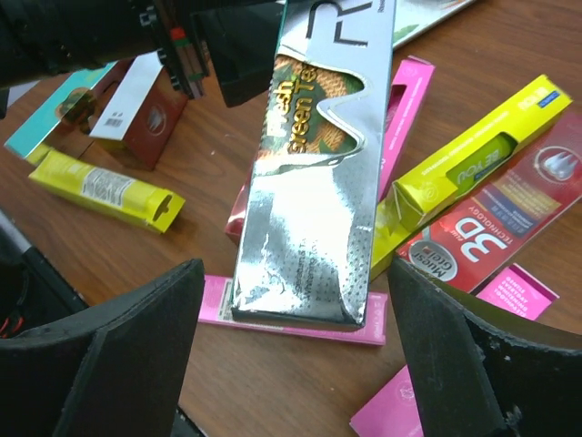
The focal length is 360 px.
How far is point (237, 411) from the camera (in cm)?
27.8
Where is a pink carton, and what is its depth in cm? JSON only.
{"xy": [391, 414], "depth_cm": 23.0}
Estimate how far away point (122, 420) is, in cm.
8.5
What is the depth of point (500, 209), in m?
0.270
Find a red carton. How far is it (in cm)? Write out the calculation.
Position in the image: (476, 237)
Edge pixels: (488, 182), (532, 236)
Apparent span = sqrt((532 - 488)^2 + (236 - 182)^2) = 70 px
Actual span ≈ 5.1 cm
Distance = focal length * actual span / apparent span = 360 * 5.1 / 70 = 26.2 cm
